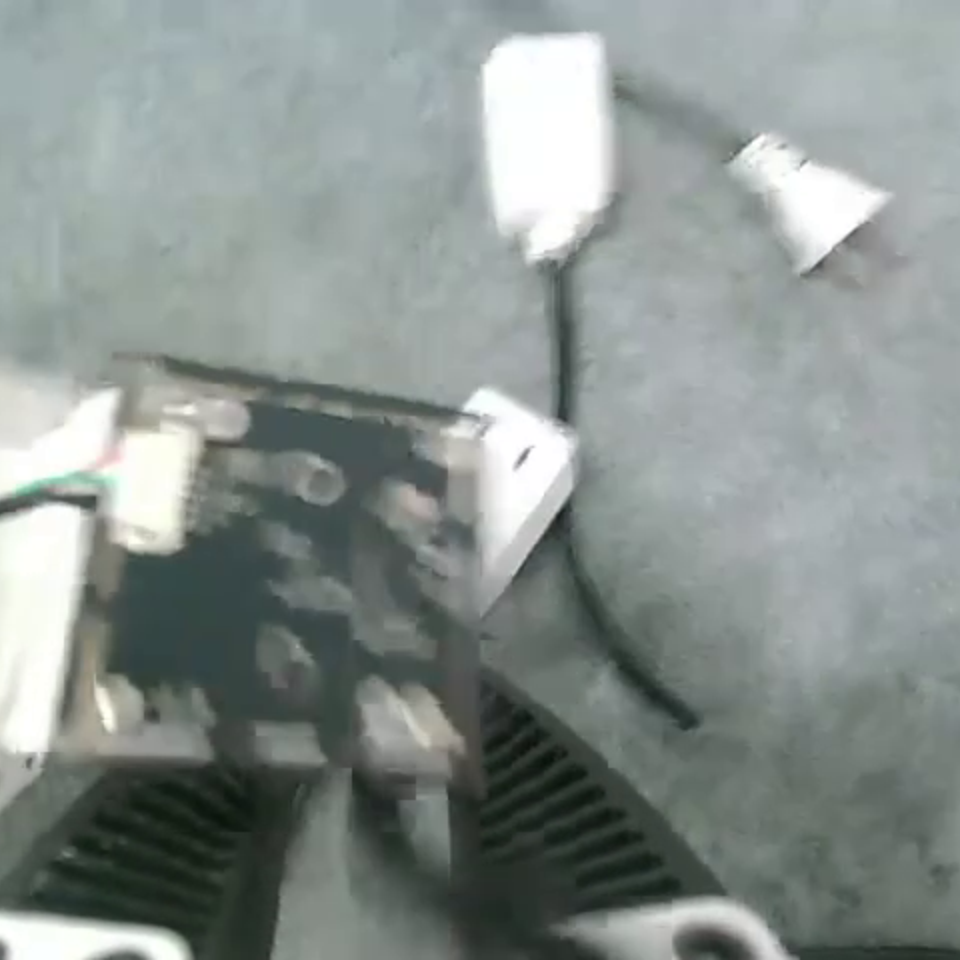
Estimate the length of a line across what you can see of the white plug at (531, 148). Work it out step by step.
Real span ≈ 3.5 cm
Edges: (487, 151), (611, 145)
Span in pixels = √((611 - 487)² + (151 - 145)²) = 124 px
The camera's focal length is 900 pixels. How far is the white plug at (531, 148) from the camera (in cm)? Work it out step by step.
Depth = focal length × real span / span in pixels = 900 × 3.5 / 124 = 25.4 cm
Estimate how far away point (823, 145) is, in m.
0.258
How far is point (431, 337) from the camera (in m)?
0.236
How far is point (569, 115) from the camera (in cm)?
25.5
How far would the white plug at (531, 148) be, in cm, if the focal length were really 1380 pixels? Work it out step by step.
Depth = focal length × real span / span in pixels = 1380 × 3.5 / 124 = 39.0 cm
